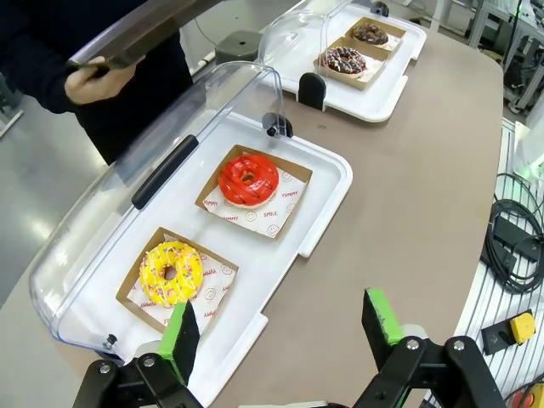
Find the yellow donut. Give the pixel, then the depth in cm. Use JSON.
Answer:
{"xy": [171, 272], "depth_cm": 43.2}

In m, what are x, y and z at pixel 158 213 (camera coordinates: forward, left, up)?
(0.487, 0.187, -0.009)

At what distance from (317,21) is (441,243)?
42.3 cm

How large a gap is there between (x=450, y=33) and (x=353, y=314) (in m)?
2.943

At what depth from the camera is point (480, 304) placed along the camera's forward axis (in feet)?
1.701

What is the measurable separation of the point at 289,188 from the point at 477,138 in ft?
1.399

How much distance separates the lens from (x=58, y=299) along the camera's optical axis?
256 millimetres

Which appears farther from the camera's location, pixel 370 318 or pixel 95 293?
pixel 95 293

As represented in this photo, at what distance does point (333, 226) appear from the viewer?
0.466m

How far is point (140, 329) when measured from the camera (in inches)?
15.54

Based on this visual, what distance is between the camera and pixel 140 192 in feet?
0.895

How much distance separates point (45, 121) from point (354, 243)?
2685 mm

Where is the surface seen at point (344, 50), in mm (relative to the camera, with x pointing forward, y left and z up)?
(616, -164, 354)

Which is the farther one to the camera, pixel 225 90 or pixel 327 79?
pixel 327 79

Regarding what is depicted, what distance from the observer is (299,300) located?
41.6 cm

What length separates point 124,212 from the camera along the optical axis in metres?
0.287

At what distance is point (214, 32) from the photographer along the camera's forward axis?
2.189 metres
